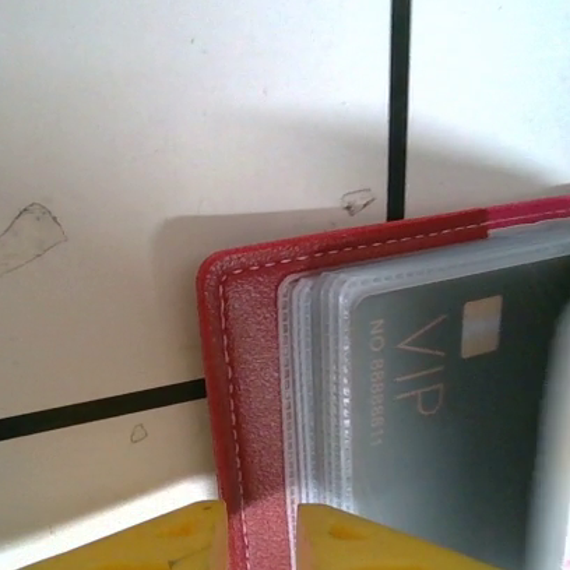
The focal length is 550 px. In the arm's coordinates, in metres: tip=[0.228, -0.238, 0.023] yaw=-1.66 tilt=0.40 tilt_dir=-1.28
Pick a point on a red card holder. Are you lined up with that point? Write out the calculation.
Red card holder: pixel (240, 352)
Spot straight below the gripper: (240, 493)
Gap right in the picture ≈ 0.000 m
Gap up in the picture ≈ 0.028 m
Picture right, in the arm's axes = (cos(yaw), sin(yaw)) = (cos(-1.66), sin(-1.66)) = (-0.089, -0.996)
Picture up, in the arm's axes = (-sin(yaw), cos(yaw)) = (0.996, -0.089)
Move = gap right · picture right + gap up · picture up = 0.000 · (-0.089, -0.996) + 0.028 · (0.996, -0.089) = (0.028, -0.002) m
Goal = tip + move = (0.228, -0.238) + (0.028, -0.002) = (0.256, -0.240) m
Distance to move = √(0.028² + (-0.002)²) = 0.028 m
Lined up (within 0.02 m)? 0.028 ≥ 0.02, so no
